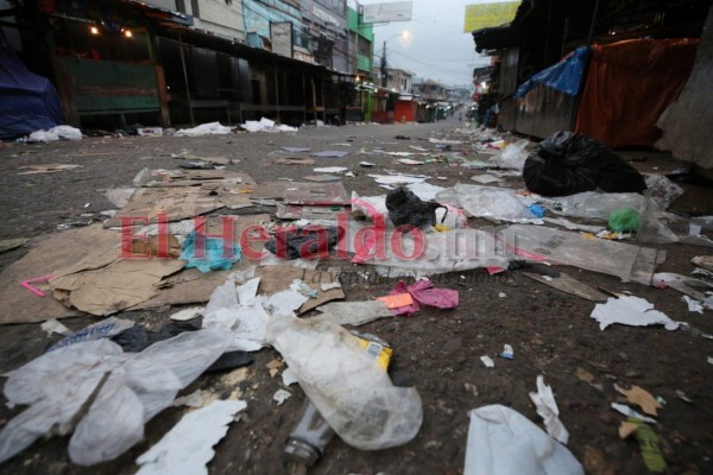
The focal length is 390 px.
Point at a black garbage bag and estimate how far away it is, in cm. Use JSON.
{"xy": [578, 168], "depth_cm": 174.0}
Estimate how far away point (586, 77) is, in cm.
259.6
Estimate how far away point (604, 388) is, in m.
0.668
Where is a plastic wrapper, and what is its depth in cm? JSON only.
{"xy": [142, 393], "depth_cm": 59.6}
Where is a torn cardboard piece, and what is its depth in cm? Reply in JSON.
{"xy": [112, 284], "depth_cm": 92.1}
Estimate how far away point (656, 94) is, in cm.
245.2
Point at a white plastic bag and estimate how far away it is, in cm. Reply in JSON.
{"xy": [347, 384], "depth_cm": 60.7}
